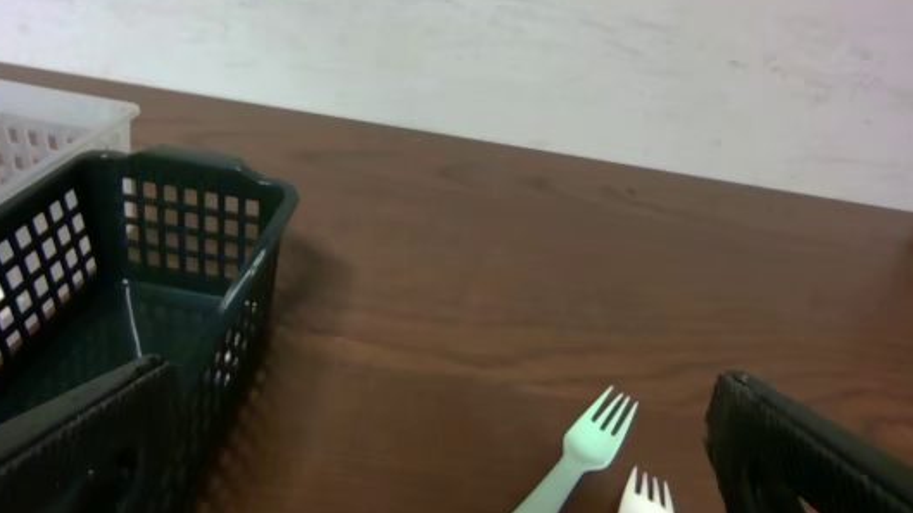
Without any mirroring error, which side of the gripper does the pale green fork located at x=601, y=429 show up on in the camera image, right or left?
A. right
B. left
Answer:
A
Splitting the image down the middle and listing items per half, on which half's list, left or right, does the black container located at x=83, y=311 not appear?
A. right
B. left
Answer:
A
Gust hitting the black container located at x=83, y=311 on its outward-facing side: would it move left or right in the photo?
A. right
B. left
Answer:
A
